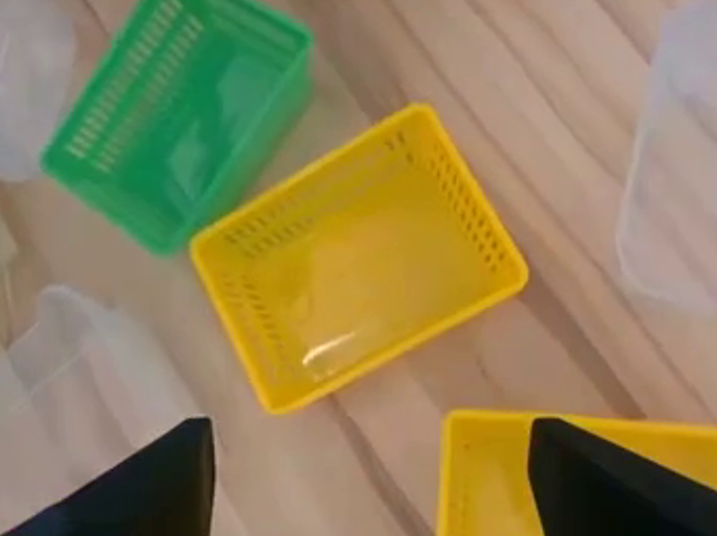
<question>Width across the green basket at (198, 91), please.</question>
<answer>The green basket at (198, 91): about 117mm.</answer>
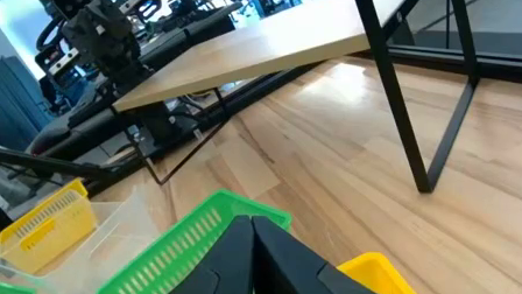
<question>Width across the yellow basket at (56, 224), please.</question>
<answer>The yellow basket at (56, 224): about 82mm.</answer>
